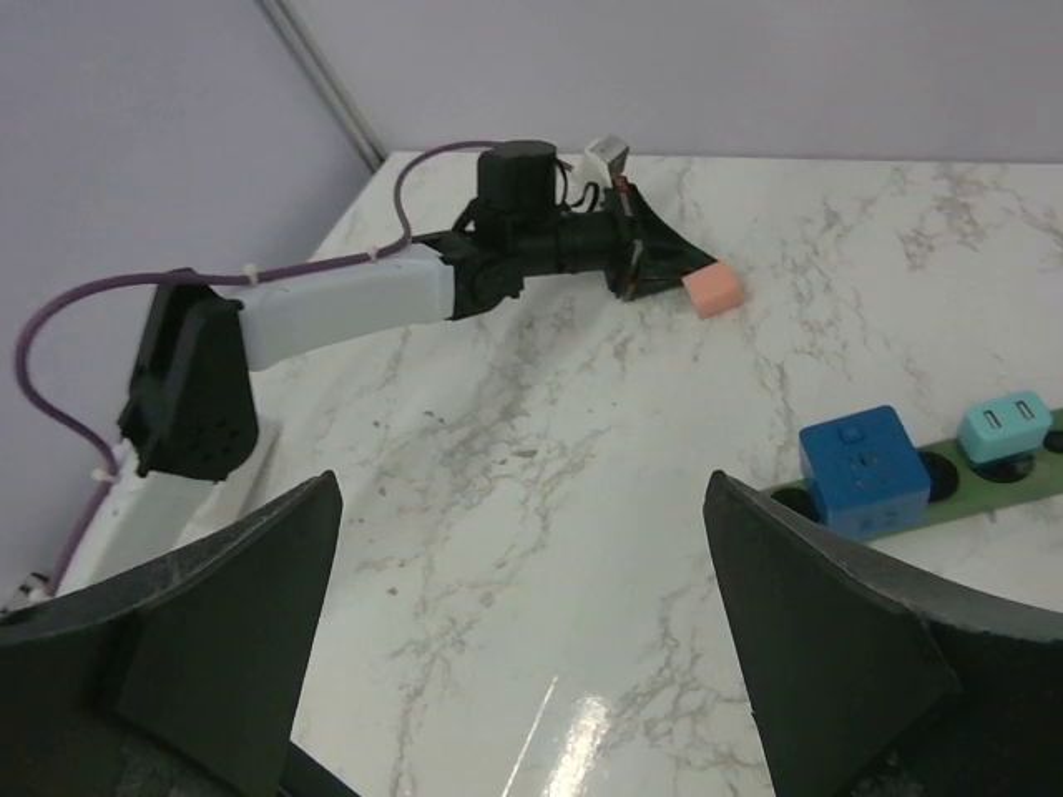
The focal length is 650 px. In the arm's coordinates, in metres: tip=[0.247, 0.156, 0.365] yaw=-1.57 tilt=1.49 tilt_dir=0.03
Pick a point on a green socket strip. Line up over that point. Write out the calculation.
Green socket strip: at (975, 497)
Spot straight below the gripper: (718, 729)
Error right in the picture ≈ 0.188 m
Error up in the picture ≈ 0.119 m
Picture right, in the arm's axes = (cos(yaw), sin(yaw)) = (cos(-1.57), sin(-1.57)) = (0.001, -1.000)
Picture up, in the arm's axes = (-sin(yaw), cos(yaw)) = (1.000, 0.001)
Move = error right × picture right + error up × picture up = 0.188 × (0.001, -1.000) + 0.119 × (1.000, 0.001) = (0.119, -0.188) m
New position = tip + move = (0.247, 0.156) + (0.119, -0.188) = (0.366, -0.032) m
Distance to move = √(0.119² + (-0.188)²) = 0.222 m
Lined up to begin with (within 0.02 m)? 0.222 ≥ 0.02, so no
